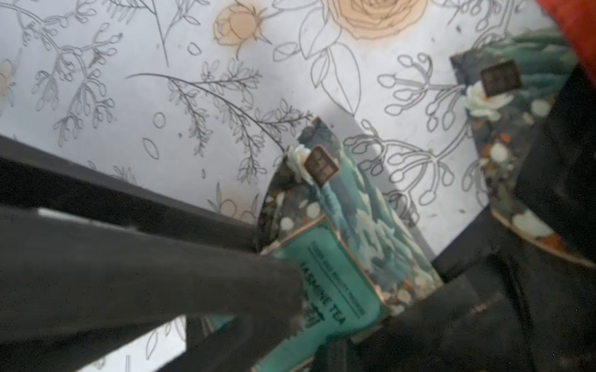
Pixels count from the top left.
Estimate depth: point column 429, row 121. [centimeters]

around 9.3 cm

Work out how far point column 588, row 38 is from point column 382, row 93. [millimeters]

around 54 mm

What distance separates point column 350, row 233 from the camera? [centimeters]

around 9.3 cm

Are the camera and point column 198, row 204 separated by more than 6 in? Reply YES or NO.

NO

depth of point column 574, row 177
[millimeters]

around 67 mm

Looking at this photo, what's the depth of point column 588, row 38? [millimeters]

around 61 mm

